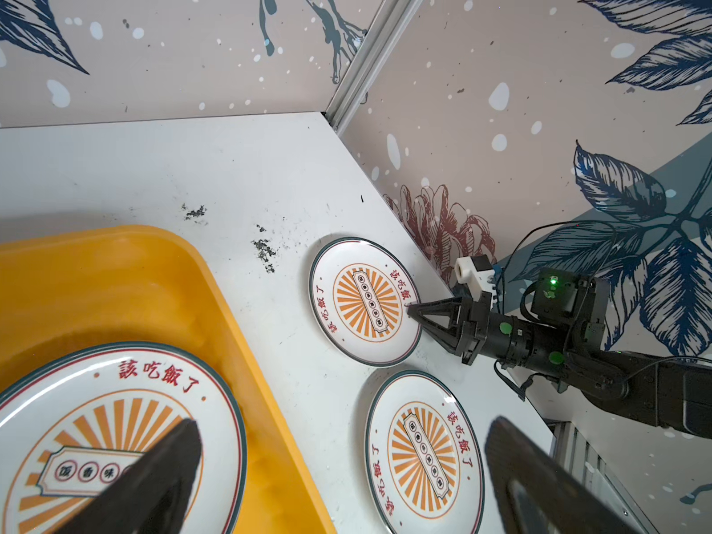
the top plate @ (362, 292) along-axis offset from the gripper tips: 0.312 m
required lateral move for the top plate @ (362, 292): Right
